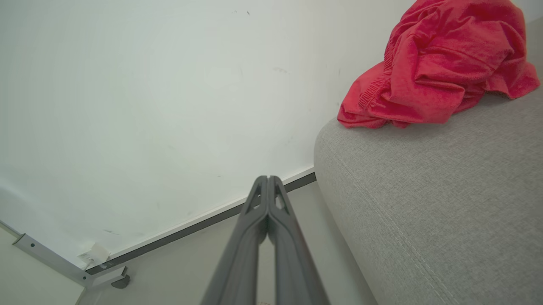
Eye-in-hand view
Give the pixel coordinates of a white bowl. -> I can't see the white bowl here.
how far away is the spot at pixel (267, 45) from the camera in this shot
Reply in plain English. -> By my estimate, the spot at pixel (267, 45) is 567 mm from the camera.
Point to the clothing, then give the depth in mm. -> (436, 63), 232 mm
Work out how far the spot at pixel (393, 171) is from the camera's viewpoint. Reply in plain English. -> The estimated depth of the spot at pixel (393, 171) from the camera is 261 mm.
